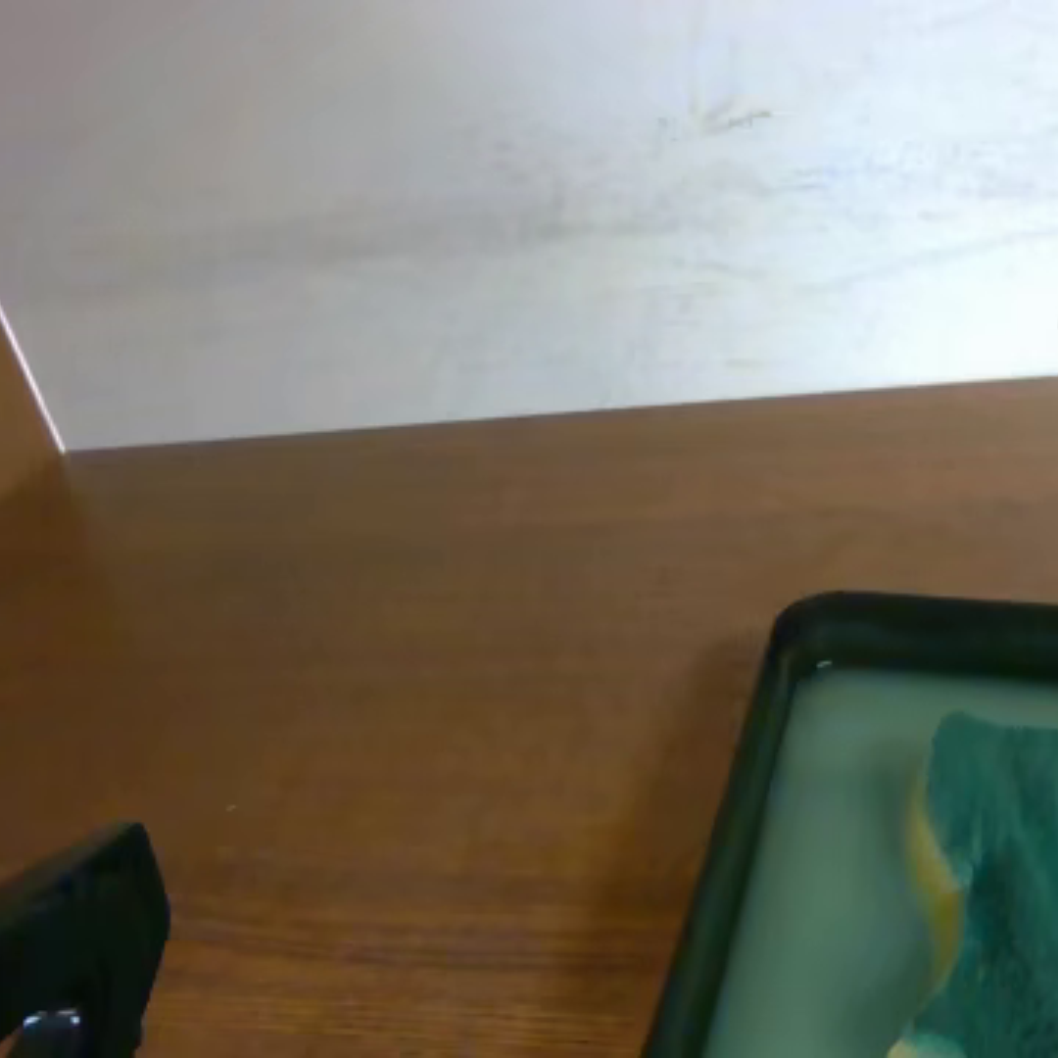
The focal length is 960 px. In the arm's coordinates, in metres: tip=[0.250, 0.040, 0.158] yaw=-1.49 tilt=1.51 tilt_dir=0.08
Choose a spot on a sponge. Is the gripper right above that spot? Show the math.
Sponge: at (1024, 853)
Going straight down, the gripper lands: below the image
Gap right in the image: about 0.089 m
Gap up in the image: about 0.114 m
Image right, in the arm's axes = (cos(yaw), sin(yaw)) = (cos(-1.49), sin(-1.49)) = (0.081, -0.997)
Image up, in the arm's axes = (-sin(yaw), cos(yaw)) = (0.997, 0.081)
Move = gap right * image right + gap up * image up = 0.089 * (0.081, -0.997) + 0.114 * (0.997, 0.081) = (0.121, -0.079) m
Goal = tip + move = (0.250, 0.040) + (0.121, -0.079) = (0.371, -0.039) m
Length of the move = sqrt(0.121^2 + (-0.079)^2) = 0.145 m
Lined up (within 0.02 m)? 0.145 >= 0.02, so no
